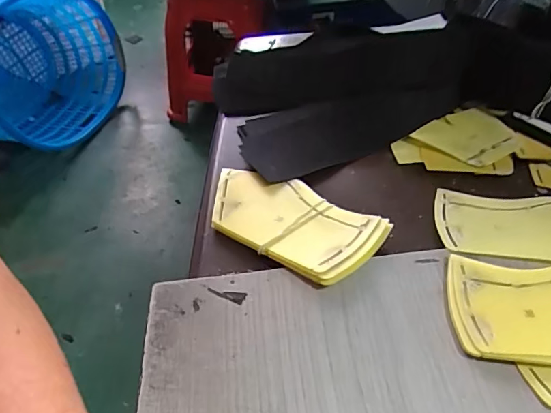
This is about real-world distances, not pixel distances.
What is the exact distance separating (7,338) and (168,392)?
3.43 inches

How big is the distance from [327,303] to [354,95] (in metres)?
0.270

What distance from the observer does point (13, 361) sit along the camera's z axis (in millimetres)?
238

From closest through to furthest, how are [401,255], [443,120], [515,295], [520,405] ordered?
[520,405] < [515,295] < [401,255] < [443,120]

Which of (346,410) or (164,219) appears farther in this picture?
(164,219)

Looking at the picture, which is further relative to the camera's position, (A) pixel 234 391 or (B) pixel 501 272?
(B) pixel 501 272

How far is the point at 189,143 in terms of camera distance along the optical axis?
69.01 inches

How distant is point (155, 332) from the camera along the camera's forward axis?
29.5 centimetres

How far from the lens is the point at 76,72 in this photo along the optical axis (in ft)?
6.406

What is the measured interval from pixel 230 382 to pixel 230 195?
156 mm

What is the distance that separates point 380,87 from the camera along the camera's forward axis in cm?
48.3

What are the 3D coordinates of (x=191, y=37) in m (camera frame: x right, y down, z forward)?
(-0.290, -0.588, 1.647)

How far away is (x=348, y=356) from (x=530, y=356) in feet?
0.354

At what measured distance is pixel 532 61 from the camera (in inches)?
17.56

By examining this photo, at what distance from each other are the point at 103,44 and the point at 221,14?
2.053 ft

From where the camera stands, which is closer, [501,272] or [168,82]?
[501,272]

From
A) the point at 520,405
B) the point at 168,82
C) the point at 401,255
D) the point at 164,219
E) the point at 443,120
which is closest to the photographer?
the point at 520,405

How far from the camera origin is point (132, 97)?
1914 mm

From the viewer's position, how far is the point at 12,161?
5.275 feet

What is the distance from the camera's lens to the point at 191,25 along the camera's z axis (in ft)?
5.172

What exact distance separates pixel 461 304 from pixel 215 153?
0.258m

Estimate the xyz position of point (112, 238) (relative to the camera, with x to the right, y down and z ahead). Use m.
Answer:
(-0.485, 0.097, 1.425)

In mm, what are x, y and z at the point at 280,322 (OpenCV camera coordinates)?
(3, 74, 300)
